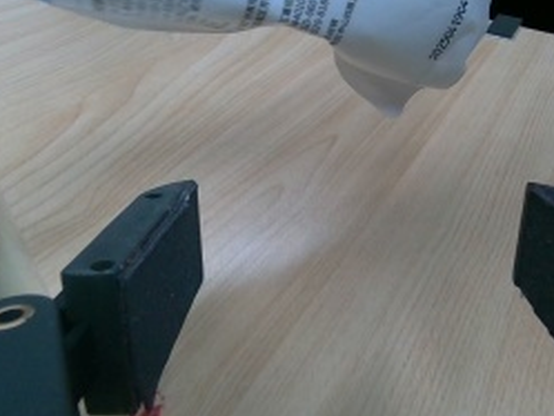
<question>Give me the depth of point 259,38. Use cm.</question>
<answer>In this image, the depth of point 259,38 is roughly 33.8cm.</answer>
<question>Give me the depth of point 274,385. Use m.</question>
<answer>The range from the camera to point 274,385 is 0.146m.</answer>
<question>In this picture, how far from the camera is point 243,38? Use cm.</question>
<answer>From the lens, point 243,38 is about 33.7cm away.</answer>
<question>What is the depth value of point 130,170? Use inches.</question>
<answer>The distance from the camera to point 130,170 is 8.8in.</answer>
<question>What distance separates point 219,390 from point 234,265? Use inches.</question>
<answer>The vector from point 219,390 to point 234,265 has a length of 1.9in.</answer>
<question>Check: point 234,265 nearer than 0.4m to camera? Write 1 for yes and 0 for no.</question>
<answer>1</answer>
